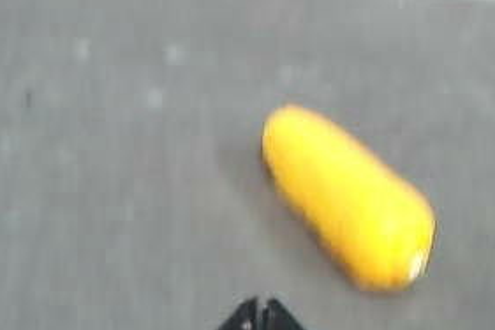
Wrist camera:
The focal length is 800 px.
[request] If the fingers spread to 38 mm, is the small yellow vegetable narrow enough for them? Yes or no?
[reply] no
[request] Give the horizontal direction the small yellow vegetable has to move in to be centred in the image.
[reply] left
